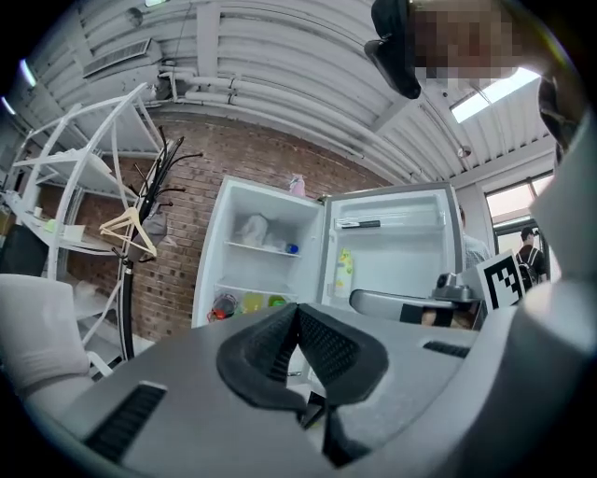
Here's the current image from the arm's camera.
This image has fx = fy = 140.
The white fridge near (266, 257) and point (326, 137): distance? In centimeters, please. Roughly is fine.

137 centimeters.

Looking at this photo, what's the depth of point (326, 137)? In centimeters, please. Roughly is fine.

132 centimeters.

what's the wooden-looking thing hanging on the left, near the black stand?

a clothes hanger

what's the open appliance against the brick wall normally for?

It keeps food and drinks cold.

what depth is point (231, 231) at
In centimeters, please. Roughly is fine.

79 centimeters.

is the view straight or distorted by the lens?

strong fisheye distortion, dark corners

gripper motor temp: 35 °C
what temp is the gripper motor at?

35 °C

